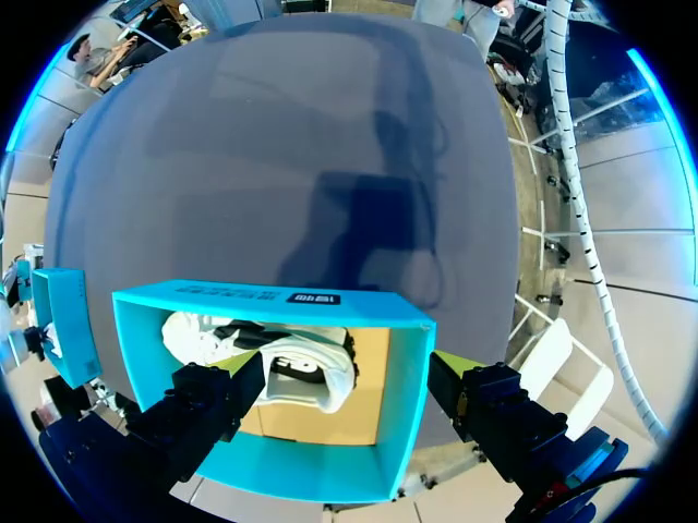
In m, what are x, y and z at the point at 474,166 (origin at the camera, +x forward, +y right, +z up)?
(0.321, 0.216, 0.170)

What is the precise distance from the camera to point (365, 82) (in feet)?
1.00

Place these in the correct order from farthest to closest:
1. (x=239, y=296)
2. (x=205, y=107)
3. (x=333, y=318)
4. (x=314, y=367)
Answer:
(x=205, y=107) → (x=314, y=367) → (x=239, y=296) → (x=333, y=318)

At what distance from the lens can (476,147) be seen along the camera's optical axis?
32.0 cm

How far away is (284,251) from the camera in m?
0.32

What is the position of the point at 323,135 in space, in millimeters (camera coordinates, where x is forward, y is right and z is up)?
(310, -37, 199)

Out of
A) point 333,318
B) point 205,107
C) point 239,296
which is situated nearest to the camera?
point 333,318

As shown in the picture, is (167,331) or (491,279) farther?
(491,279)

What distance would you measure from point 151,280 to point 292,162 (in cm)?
33.3

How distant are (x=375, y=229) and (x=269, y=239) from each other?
151mm

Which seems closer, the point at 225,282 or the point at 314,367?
the point at 314,367

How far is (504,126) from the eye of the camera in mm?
319

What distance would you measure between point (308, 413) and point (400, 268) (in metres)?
0.28

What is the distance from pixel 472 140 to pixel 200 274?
20.16 inches

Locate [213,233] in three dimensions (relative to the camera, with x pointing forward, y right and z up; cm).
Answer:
(31.2, -20.7, 5.1)

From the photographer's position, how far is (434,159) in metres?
0.32

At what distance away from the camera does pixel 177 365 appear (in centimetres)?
29.1

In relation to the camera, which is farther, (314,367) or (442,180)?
(442,180)

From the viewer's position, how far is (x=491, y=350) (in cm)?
34.1

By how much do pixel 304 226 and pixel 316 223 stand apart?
0.68 inches

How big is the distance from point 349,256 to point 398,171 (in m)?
0.15

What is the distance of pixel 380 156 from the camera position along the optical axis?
0.32 m

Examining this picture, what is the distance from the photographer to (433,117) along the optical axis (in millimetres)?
314
